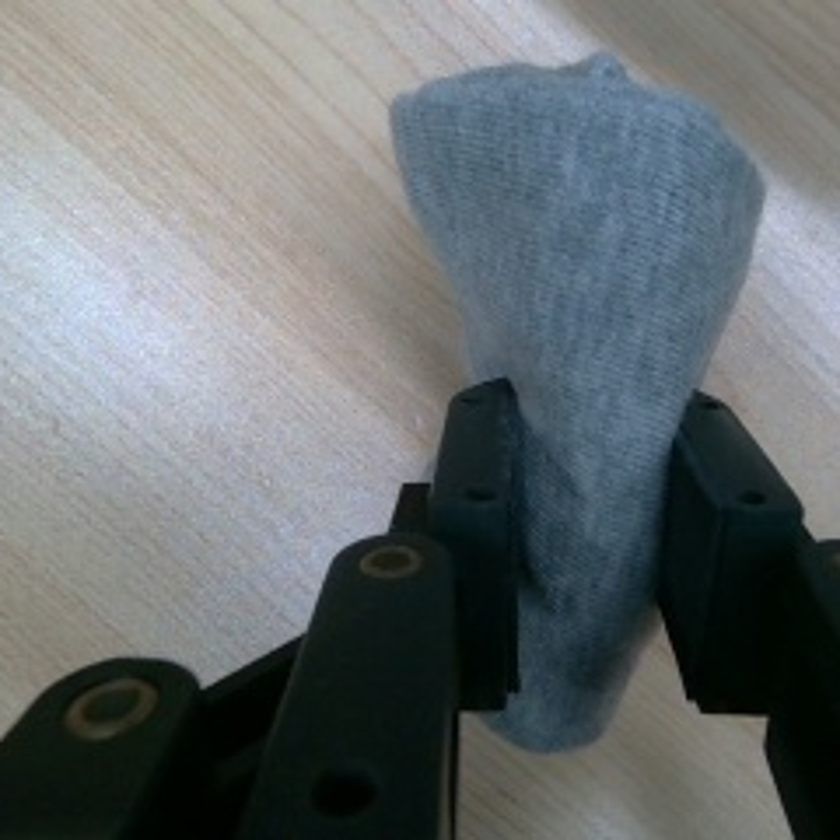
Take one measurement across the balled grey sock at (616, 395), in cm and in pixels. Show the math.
True size: about 6.2 cm
Edge pixels: (562, 71), (654, 620)
Apparent size = sqrt((654 - 562)^2 + (620 - 71)^2) = 557 px
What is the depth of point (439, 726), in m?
0.051
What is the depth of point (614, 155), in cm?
7.1
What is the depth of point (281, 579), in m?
0.136
